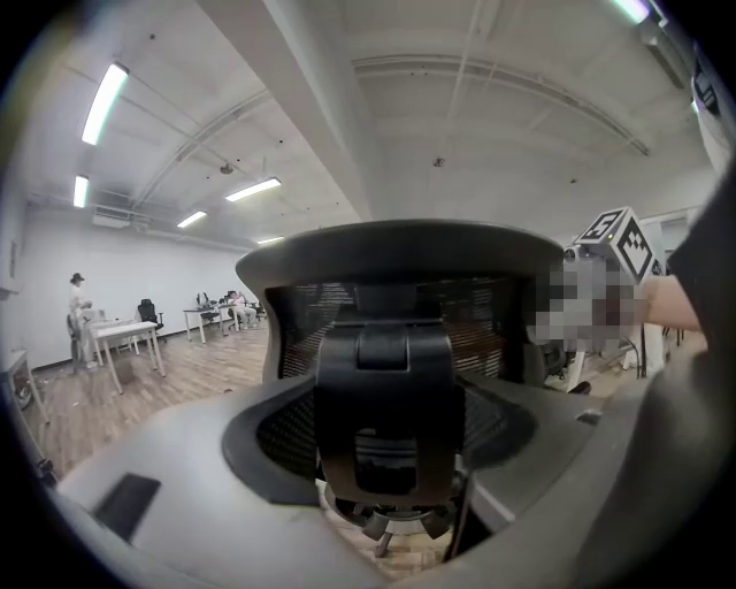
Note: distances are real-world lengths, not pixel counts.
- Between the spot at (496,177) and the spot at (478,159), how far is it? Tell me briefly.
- Close to 91 centimetres.
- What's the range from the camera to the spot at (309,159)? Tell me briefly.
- 269 centimetres or so.
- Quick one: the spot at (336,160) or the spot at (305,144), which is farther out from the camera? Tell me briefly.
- The spot at (305,144), by depth.
